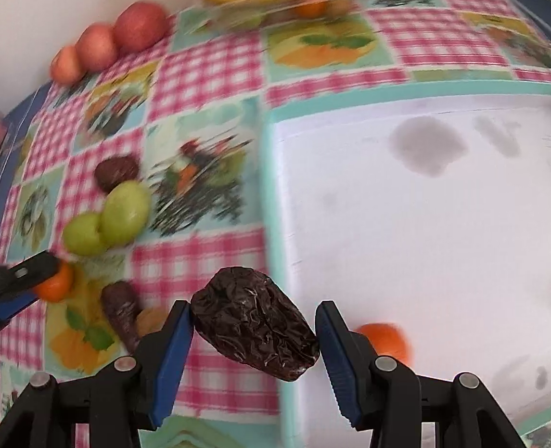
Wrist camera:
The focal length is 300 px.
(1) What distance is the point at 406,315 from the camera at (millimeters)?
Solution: Looks like 158 millimeters.
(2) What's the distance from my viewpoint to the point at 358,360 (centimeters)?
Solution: 7.8 centimeters from the camera.
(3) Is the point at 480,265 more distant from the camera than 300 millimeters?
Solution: No.
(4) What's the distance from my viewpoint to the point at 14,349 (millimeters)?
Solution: I'd estimate 221 millimeters.
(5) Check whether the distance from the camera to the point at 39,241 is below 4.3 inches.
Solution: No.
